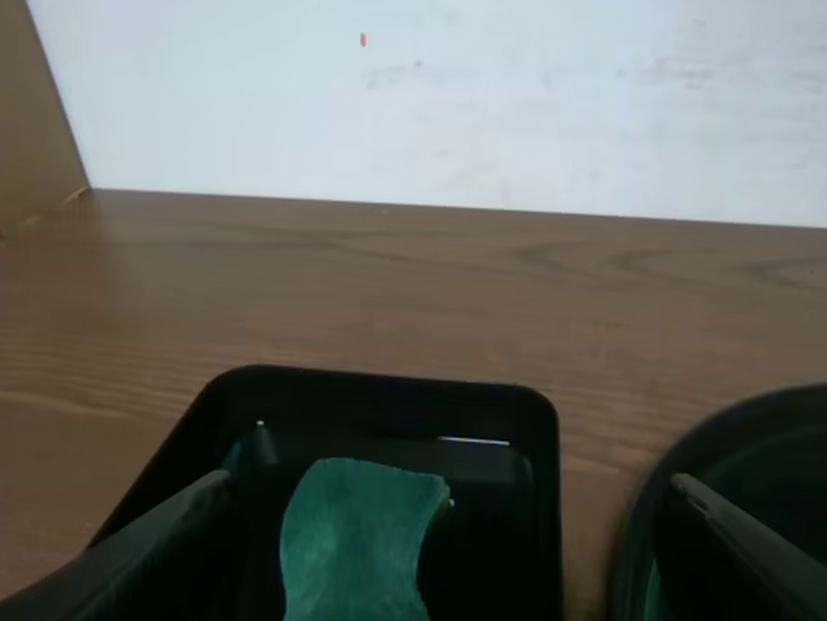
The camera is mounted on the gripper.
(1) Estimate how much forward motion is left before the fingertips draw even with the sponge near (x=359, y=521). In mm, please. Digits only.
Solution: 110
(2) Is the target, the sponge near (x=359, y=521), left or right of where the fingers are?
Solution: left
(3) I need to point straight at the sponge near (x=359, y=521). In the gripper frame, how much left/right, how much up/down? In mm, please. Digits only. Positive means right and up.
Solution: [-38, -121]
